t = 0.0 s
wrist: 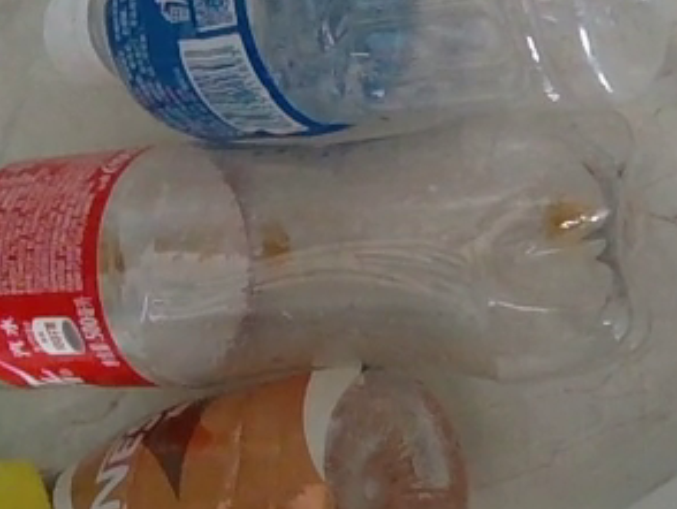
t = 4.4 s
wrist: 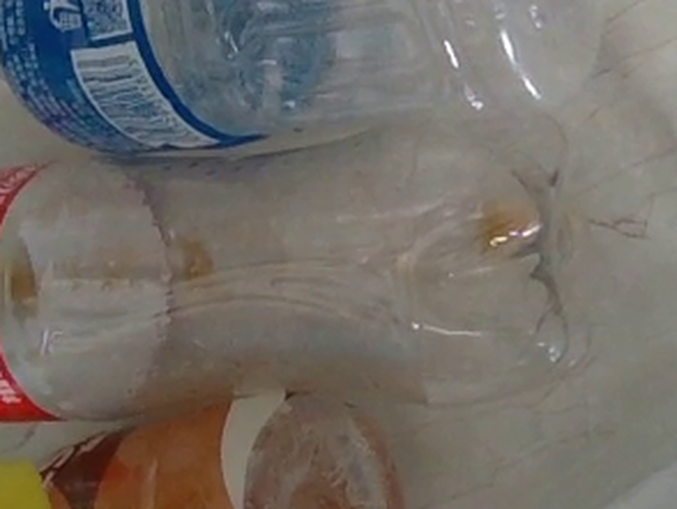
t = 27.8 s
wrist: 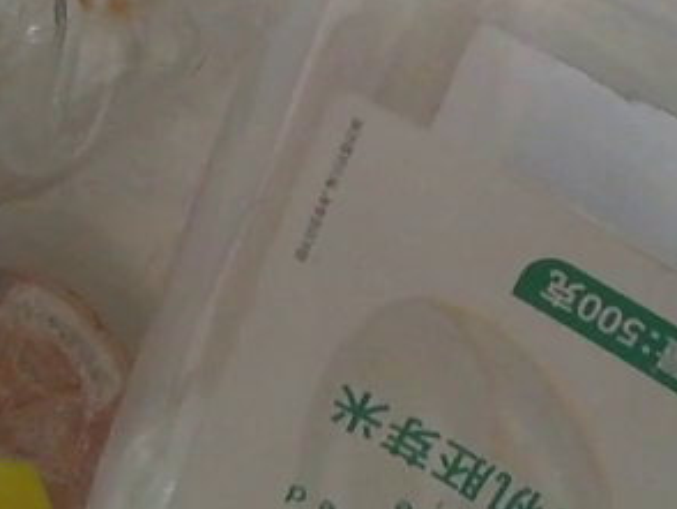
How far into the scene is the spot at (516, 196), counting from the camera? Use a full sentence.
The distance from the camera to the spot at (516, 196) is 8.9 cm.
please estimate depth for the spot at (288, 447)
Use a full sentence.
The depth of the spot at (288, 447) is 11.2 cm.
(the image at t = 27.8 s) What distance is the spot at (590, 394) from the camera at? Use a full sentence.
The photo places the spot at (590, 394) at a depth of 9.3 cm.
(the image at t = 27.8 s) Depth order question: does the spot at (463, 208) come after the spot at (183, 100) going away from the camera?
No
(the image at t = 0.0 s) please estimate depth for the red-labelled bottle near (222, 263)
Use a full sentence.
The range from the camera to the red-labelled bottle near (222, 263) is 21.9 cm.
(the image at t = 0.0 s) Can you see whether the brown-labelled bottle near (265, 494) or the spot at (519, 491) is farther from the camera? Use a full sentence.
Depth comparison of the brown-labelled bottle near (265, 494) and the spot at (519, 491): the farther is the spot at (519, 491).
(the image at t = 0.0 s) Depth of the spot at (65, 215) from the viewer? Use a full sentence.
Along the camera's viewing axis, the spot at (65, 215) is 22.7 cm out.
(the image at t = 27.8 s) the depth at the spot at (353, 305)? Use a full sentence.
The spot at (353, 305) sits 10.1 cm from the camera.
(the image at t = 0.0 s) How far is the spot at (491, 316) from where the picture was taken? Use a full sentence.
Seen from the camera, the spot at (491, 316) lies at a depth of 18.7 cm.
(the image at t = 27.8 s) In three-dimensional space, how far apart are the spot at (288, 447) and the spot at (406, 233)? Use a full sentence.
distance from the spot at (288, 447) to the spot at (406, 233) is roughly 3.2 cm
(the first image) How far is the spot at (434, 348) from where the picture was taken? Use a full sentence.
The distance between the camera and the spot at (434, 348) comes out to 20.0 cm.
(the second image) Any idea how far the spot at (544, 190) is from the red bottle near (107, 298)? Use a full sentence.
Measured point to point, the spot at (544, 190) and the red bottle near (107, 298) are 9.7 cm apart.
